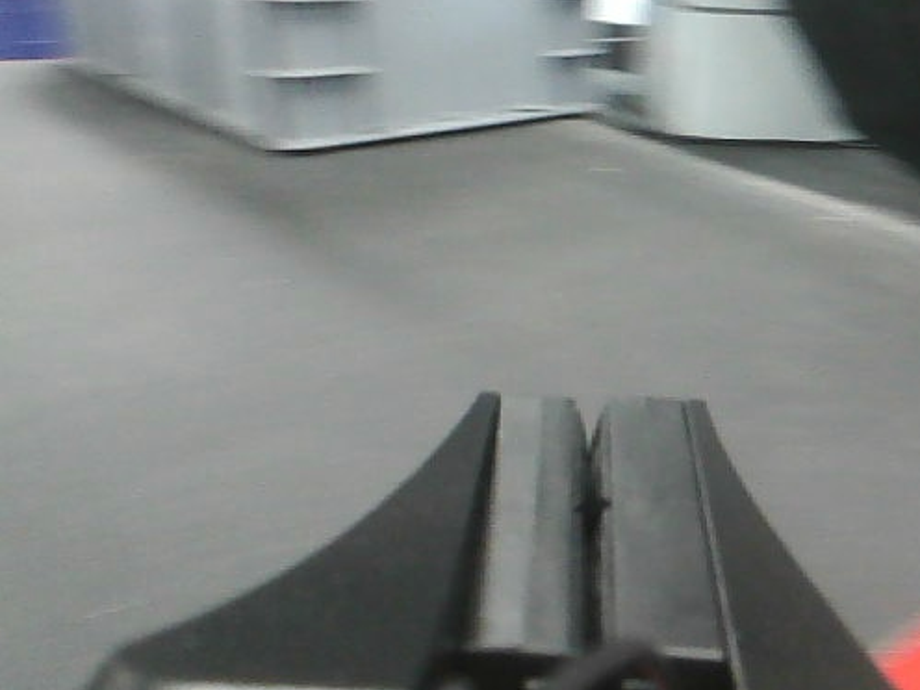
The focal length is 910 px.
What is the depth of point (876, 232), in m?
0.71
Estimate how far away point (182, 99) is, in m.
0.89
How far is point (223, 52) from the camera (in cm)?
81.2
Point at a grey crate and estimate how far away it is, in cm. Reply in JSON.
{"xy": [297, 15], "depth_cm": 79.2}
